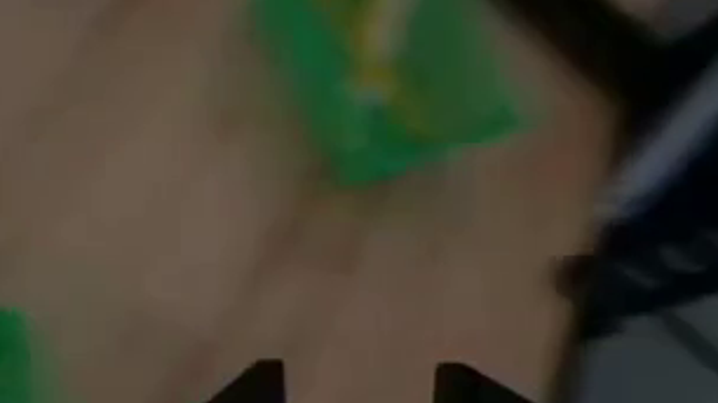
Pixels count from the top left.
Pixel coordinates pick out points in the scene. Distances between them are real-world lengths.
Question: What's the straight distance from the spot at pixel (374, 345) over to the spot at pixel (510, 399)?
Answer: 0.318 m

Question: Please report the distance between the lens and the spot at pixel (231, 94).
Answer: 0.414 m

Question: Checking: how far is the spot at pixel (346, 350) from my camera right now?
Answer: 0.395 m

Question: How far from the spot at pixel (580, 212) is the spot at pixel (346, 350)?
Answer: 0.219 m

